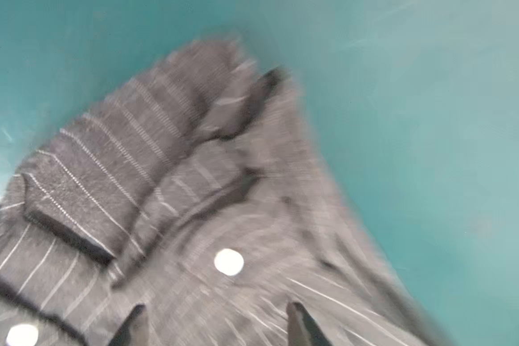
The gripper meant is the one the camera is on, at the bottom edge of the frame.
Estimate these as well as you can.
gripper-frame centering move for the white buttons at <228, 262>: right by 0.3 inches / down by 1.0 inches
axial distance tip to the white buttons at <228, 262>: 2.1 inches
